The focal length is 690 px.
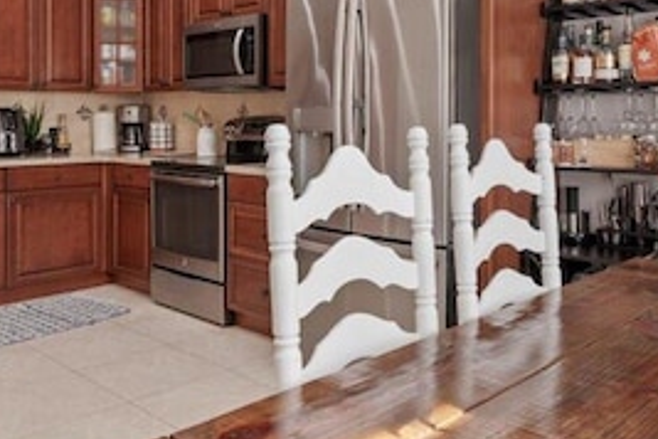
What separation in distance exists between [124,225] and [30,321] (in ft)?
2.94

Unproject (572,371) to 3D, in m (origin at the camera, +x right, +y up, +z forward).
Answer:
(0.38, -0.23, 1.11)

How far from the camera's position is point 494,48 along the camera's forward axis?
2719mm

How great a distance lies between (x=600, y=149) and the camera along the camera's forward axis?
2802mm

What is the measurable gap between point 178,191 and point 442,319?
1904 millimetres

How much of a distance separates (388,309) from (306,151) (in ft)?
2.72

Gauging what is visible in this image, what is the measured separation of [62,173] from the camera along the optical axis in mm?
4461

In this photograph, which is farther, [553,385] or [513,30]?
[513,30]

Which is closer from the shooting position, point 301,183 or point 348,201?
point 348,201

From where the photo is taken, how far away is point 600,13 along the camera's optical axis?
283 centimetres

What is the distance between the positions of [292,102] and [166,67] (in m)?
1.80

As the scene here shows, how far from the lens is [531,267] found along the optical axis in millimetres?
3015

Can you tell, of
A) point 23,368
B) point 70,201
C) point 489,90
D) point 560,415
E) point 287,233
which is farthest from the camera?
point 70,201

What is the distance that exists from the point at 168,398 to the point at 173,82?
97.3 inches

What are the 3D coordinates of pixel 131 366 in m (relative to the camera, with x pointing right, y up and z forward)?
(-0.89, -0.64, 3.27)

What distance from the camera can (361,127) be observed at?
295cm

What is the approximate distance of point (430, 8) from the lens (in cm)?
265

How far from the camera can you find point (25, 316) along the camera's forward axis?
404 cm

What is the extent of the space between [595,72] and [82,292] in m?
3.40

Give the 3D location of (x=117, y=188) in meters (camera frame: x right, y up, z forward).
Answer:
(-1.40, 0.23, 4.64)

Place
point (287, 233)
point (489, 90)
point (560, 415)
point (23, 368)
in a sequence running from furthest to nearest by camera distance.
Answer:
1. point (23, 368)
2. point (489, 90)
3. point (287, 233)
4. point (560, 415)

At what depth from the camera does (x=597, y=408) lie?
3.23 feet

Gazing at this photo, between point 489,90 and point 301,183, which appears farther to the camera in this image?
point 301,183
